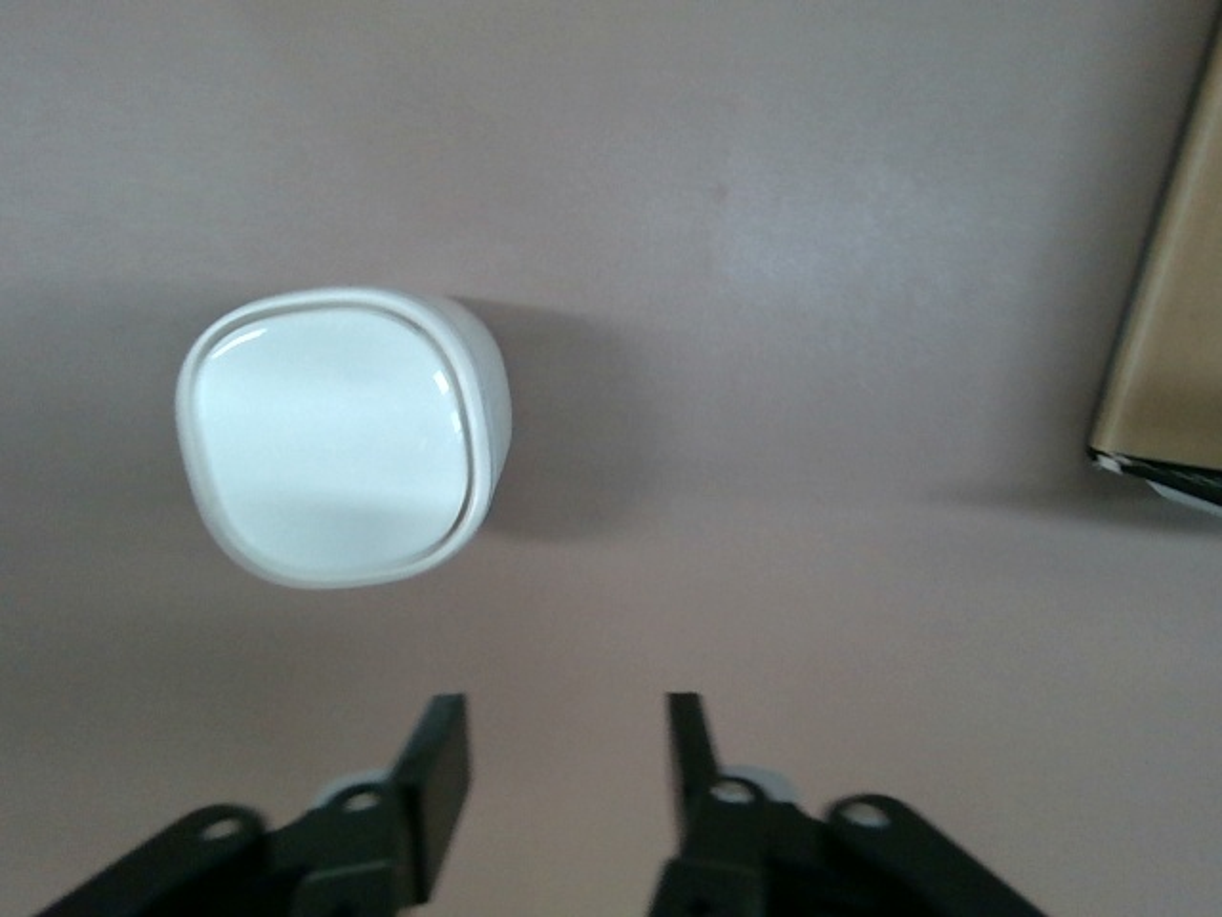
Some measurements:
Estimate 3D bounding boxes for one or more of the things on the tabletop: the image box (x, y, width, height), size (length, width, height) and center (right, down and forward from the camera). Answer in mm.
1. white plastic container: [176, 288, 336, 300]; [134, 130, 132]; [-123, -22, 389] mm

